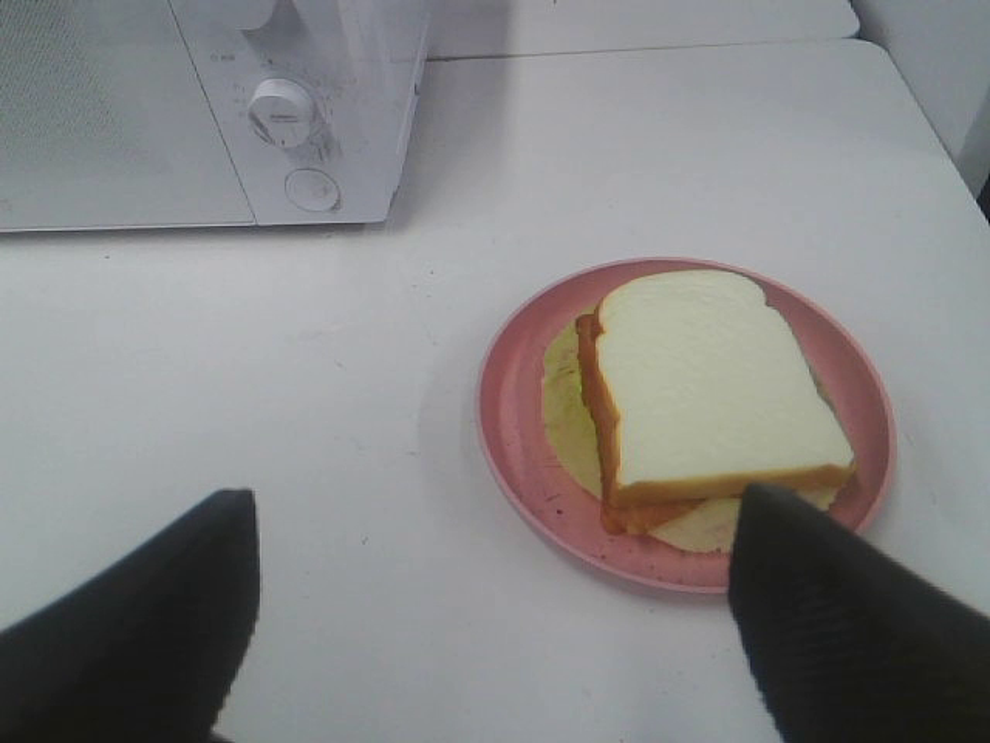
> If you swept your gaze across the photo from one side edge to the other, which edge, right or left, should you start from to reach the round button at pixel x=311, y=189 as late as possible?
right
> Turning the image 90 degrees clockwise, in which half would the microwave at pixel x=152, y=112 land, top or bottom?
top
